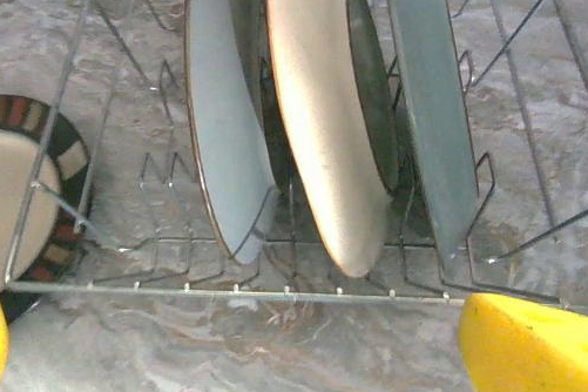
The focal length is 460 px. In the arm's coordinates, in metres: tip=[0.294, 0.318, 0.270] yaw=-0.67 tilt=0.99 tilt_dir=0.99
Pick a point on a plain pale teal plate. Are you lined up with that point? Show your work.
Plain pale teal plate: at (427, 87)
Going straight down, the gripper lands at: (291, 388)
Gap right in the picture: about 0.074 m
Gap up in the picture: about 0.101 m
Picture right, in the arm's axes = (cos(yaw), sin(yaw)) = (cos(-0.67), sin(-0.67)) = (0.784, -0.621)
Picture up, in the arm's axes = (-sin(yaw), cos(yaw)) = (0.621, 0.784)
Move = gap right * picture right + gap up * picture up = 0.074 * (0.784, -0.621) + 0.101 * (0.621, 0.784) = (0.121, 0.033) m
New position = tip + move = (0.294, 0.318) + (0.121, 0.033) = (0.415, 0.351) m
Length of the move = sqrt(0.121^2 + 0.033^2) = 0.125 m
Lined up (within 0.02 m)? 0.125 >= 0.02, so no
